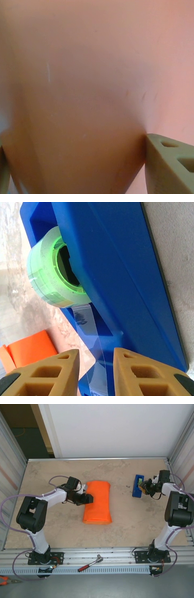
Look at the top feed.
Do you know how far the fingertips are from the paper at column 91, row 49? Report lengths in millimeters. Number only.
50
